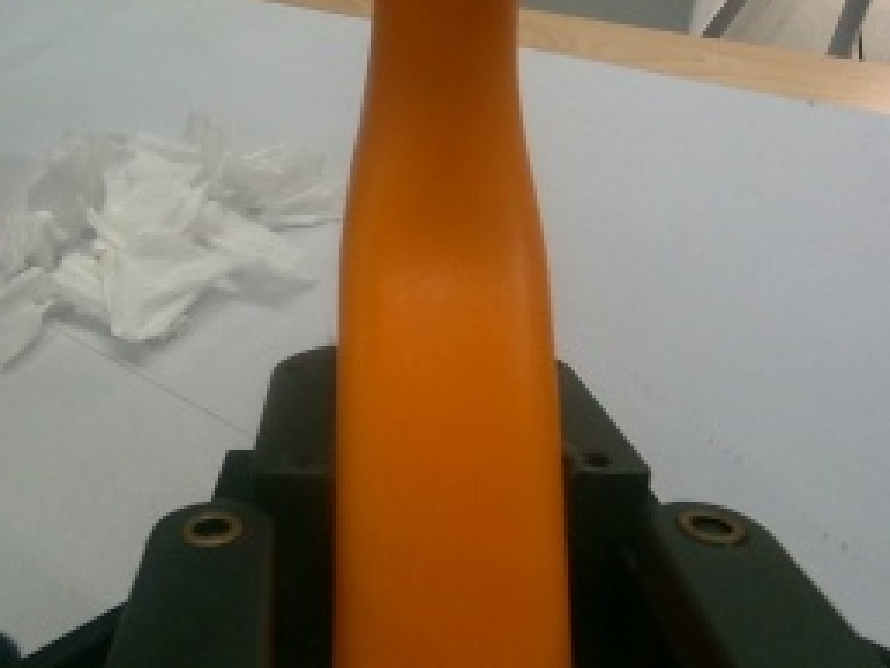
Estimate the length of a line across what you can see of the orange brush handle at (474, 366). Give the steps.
True span ≈ 2.2 cm
Opposite edges: (341, 366), (552, 366)
Span in pixels = 552 − 341 = 211 px
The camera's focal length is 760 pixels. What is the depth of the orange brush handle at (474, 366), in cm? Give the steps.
Distance = focal length × true span ÷ span in pixels = 760 × 2.2 ÷ 211 = 7.9 cm
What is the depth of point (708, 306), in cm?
26.9
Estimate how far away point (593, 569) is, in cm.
7.8
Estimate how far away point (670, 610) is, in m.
0.07
